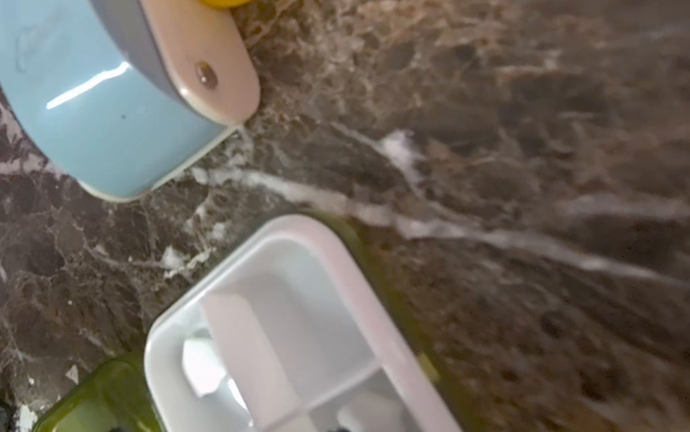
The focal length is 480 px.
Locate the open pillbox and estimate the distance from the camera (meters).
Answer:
(315,381), 0.113 meters

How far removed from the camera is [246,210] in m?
0.13

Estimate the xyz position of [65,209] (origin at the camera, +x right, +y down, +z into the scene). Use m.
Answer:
(-0.098, -0.002, 0.154)

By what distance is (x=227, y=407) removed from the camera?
0.12m

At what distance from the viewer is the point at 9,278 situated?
169 millimetres

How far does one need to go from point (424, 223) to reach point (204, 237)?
0.06 metres

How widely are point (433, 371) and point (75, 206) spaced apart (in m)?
0.12

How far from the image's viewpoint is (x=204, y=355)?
11.9 centimetres

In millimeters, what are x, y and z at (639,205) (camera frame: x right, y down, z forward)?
(48, -2, 98)

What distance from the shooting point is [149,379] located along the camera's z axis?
0.402ft

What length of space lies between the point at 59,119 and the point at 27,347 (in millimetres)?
120

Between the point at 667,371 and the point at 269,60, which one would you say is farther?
the point at 269,60

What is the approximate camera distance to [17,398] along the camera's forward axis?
0.17m

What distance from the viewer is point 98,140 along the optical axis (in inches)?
3.62

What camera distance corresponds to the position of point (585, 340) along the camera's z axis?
102mm

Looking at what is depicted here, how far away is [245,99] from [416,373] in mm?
65

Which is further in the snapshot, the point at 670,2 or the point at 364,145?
the point at 364,145
